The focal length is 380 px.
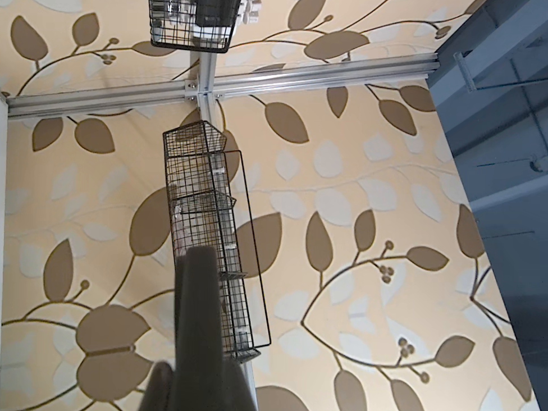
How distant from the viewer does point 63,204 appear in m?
0.70

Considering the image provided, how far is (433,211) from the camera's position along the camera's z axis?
0.88 meters

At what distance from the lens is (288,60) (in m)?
0.81

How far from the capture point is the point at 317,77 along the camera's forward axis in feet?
2.84

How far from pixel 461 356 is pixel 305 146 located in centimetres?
47.0

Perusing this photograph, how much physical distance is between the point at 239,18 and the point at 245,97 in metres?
0.46

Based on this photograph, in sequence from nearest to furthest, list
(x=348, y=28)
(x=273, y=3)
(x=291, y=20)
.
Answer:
(x=273, y=3) → (x=291, y=20) → (x=348, y=28)

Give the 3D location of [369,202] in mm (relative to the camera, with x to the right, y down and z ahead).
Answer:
(190, -9, 847)

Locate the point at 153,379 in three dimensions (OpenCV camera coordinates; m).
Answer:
(-0.027, 0.036, 0.084)

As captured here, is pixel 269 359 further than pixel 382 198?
No

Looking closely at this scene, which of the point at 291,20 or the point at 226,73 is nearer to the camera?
the point at 291,20

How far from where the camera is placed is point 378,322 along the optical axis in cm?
79.2

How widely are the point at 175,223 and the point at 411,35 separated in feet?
2.02

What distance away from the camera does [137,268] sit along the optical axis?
2.336ft

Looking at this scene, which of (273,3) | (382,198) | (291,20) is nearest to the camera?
(273,3)

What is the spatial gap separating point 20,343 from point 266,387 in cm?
45.6

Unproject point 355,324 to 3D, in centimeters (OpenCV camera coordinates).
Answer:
(14.4, 20.6, 78.1)

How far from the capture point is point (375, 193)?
85.5 cm

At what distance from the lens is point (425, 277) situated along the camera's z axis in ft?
2.75

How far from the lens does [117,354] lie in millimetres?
672

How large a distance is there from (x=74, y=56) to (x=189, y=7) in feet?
1.29

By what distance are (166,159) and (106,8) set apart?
0.857ft
